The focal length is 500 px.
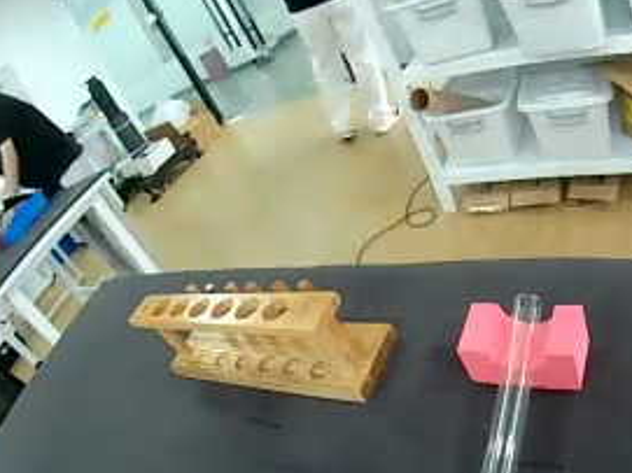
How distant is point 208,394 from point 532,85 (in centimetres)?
147.7

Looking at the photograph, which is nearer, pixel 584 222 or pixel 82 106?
pixel 584 222

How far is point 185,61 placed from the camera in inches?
168.52

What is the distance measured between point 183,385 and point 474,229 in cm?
141.1

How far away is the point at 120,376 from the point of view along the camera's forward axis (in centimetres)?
55.4

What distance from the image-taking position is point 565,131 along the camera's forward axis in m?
1.392

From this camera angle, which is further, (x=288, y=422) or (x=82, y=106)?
(x=82, y=106)

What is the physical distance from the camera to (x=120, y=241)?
195.2 centimetres

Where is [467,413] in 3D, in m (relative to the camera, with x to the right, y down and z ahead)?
(0.100, 0.118, 0.303)

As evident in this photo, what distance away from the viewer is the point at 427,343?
0.370 metres

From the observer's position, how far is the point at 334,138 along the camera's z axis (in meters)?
2.985

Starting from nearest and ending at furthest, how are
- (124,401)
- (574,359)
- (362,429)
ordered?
(574,359) → (362,429) → (124,401)

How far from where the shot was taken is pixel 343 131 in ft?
9.137

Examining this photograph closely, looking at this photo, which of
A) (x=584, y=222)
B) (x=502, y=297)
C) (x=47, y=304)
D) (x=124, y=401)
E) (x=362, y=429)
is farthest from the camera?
(x=47, y=304)

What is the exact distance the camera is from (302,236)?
7.383ft

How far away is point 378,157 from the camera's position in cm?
250.3

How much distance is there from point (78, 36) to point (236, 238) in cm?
387.9

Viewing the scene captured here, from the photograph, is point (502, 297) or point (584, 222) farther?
point (584, 222)

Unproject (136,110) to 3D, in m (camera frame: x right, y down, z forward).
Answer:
(-2.086, -1.503, 5.333)

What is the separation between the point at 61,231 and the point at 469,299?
168.0 cm

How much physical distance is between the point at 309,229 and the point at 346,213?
0.188 meters

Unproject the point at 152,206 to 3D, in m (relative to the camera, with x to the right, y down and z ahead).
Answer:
(-1.295, -0.273, 3.776)

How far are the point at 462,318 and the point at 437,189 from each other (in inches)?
58.71
